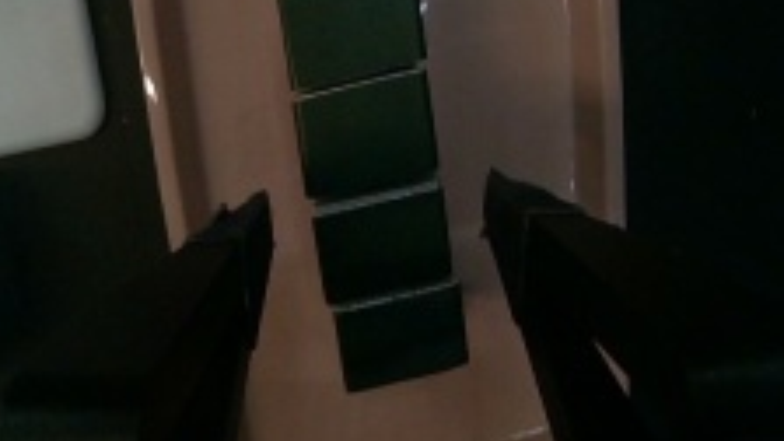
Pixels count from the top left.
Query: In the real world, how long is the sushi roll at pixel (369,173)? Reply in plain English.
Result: The span of the sushi roll at pixel (369,173) along its longest direction is 3.5 cm.
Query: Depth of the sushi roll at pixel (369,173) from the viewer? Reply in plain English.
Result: From the viewpoint of this photo, the sushi roll at pixel (369,173) is 14.7 cm away.
